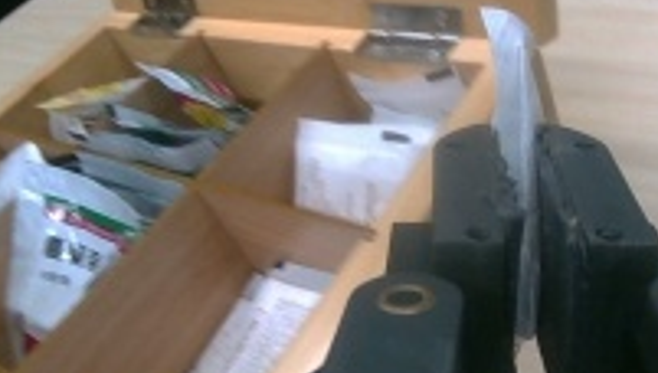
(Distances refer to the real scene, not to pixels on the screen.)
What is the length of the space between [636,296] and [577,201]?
0.013 metres

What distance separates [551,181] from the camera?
0.285 feet

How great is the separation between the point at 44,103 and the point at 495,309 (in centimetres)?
27.6

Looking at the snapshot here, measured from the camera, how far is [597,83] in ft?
0.958

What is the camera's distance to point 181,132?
9.60 inches

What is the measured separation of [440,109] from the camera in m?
0.233

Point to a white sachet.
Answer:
(512,125)

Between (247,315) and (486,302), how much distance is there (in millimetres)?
156

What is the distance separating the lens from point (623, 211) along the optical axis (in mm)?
77

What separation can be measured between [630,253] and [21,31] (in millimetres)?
600

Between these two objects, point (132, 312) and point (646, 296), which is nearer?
point (646, 296)

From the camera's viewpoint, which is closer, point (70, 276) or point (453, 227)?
point (453, 227)

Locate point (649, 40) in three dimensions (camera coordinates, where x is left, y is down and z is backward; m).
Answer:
(-0.143, -0.065, -0.296)

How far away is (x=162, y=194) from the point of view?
237 millimetres

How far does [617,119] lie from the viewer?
0.895 ft

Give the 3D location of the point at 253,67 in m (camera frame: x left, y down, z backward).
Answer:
(0.029, -0.048, -0.289)

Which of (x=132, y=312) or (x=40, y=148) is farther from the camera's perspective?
(x=40, y=148)

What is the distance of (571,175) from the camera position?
0.282ft
